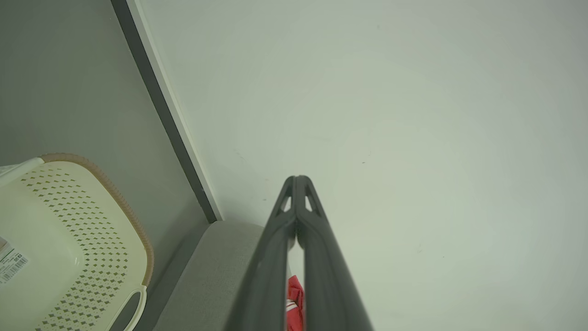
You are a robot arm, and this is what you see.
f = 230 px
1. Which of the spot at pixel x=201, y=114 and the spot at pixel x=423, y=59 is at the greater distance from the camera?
the spot at pixel x=201, y=114
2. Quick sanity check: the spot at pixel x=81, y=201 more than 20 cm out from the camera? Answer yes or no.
yes
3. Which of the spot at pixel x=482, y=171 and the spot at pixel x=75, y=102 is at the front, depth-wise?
the spot at pixel x=75, y=102
